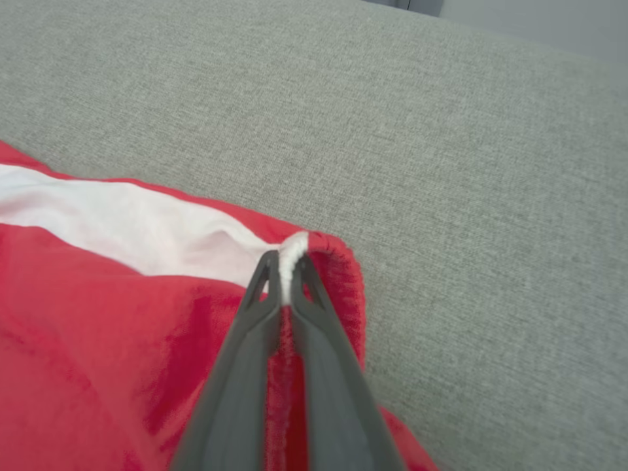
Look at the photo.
distance camera the surface at [150, 286]
Tell me briefly. The surface at [150, 286] lies at roughly 110mm from the camera.
Report the depth value at the surface at [454, 408]. Answer in a sentence. The estimated depth of the surface at [454, 408] from the camera is 119mm.
I need to know if the surface at [67, 59] is closer than 380mm to the camera. Yep
Farther one, the surface at [33, 114] or the garment at pixel [19, 313]? Answer in a sentence. Depth comparison of the surface at [33, 114] and the garment at pixel [19, 313]: the farther is the surface at [33, 114].
From the camera, how far is the surface at [613, 393]? Answer in a sentence. From where the picture was taken, the surface at [613, 393] is about 121mm away.
Which of the surface at [38, 25] and the surface at [381, 280] is at the greater distance from the camera? Answer in a sentence. Of the surface at [38, 25] and the surface at [381, 280], the more distant from the viewpoint is the surface at [38, 25].
